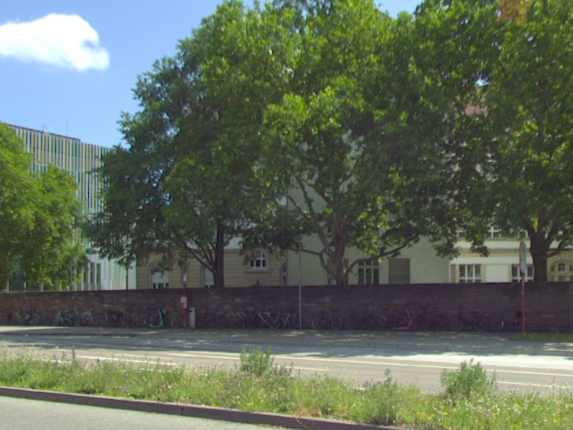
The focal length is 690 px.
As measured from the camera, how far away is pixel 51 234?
5356 centimetres

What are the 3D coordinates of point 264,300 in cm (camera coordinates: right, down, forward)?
(-112, 439, 3625)

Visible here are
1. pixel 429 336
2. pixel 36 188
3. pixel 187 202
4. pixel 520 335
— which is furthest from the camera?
pixel 36 188

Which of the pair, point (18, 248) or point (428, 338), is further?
point (18, 248)

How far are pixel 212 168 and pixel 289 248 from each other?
6.51m

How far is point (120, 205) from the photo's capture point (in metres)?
35.0

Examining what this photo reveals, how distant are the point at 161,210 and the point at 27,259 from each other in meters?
29.2

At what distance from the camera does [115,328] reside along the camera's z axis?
42.3 metres

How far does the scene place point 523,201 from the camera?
25162 mm

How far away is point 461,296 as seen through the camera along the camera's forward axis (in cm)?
3103

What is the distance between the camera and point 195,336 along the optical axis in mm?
32925

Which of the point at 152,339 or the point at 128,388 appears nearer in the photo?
the point at 128,388

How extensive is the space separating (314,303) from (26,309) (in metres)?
23.4

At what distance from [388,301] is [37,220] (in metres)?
32.0

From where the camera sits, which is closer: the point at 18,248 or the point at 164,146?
the point at 164,146

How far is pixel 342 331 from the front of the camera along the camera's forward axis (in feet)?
111

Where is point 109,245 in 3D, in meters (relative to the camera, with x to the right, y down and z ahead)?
(-9.64, 1.68, 38.04)

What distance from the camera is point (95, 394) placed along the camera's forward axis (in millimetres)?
9428

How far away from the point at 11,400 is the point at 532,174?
2120 centimetres

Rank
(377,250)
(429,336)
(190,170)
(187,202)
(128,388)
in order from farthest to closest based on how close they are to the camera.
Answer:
(377,250) > (187,202) > (190,170) > (429,336) > (128,388)

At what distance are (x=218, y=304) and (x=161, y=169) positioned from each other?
317 inches

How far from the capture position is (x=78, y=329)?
1711 inches

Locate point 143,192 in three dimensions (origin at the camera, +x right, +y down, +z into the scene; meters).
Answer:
(-7.03, -1.01, 34.63)
